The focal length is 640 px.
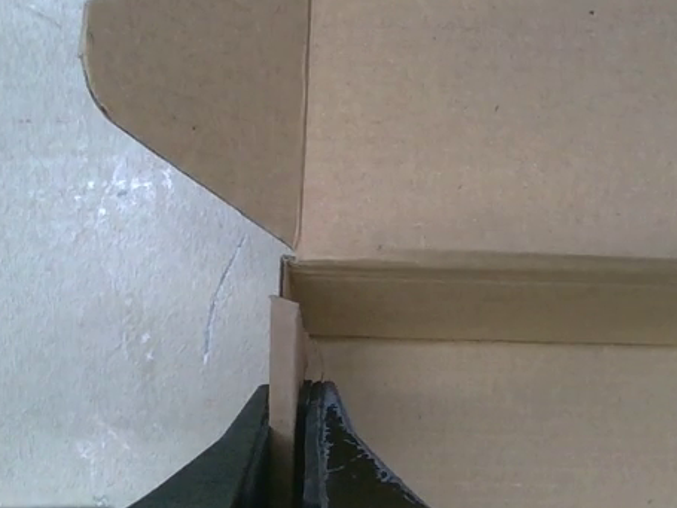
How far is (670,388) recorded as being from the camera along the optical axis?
0.547ft

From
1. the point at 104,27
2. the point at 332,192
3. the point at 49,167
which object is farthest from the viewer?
the point at 49,167

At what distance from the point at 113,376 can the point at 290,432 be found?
83mm

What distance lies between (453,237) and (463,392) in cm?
5.7

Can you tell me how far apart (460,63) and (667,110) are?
0.043 m

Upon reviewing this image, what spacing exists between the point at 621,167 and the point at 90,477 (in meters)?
0.159

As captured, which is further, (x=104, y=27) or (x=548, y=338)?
(x=548, y=338)

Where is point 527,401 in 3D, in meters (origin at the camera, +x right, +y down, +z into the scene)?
(0.050, 0.039, 0.166)

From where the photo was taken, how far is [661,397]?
0.547ft

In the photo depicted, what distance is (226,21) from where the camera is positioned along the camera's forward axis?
0.109 m

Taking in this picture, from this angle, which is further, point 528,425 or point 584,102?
point 528,425

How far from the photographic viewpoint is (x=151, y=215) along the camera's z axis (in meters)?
0.166

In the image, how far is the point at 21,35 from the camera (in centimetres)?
15.9

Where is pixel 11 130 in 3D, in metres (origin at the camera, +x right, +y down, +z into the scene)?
(-0.083, -0.031, 0.163)

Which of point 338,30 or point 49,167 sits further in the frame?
point 49,167

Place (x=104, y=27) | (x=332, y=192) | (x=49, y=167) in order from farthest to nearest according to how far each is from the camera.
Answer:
1. (x=49, y=167)
2. (x=332, y=192)
3. (x=104, y=27)

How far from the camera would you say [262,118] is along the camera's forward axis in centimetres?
11.6

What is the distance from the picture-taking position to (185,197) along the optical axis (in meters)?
0.165

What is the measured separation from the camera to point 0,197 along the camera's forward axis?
16.6 centimetres

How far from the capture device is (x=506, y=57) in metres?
0.130

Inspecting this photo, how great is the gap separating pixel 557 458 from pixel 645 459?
0.024 meters

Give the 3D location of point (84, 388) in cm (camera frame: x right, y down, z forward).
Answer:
(-7.0, 3.7, 17.4)

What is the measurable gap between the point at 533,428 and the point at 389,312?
0.178 ft
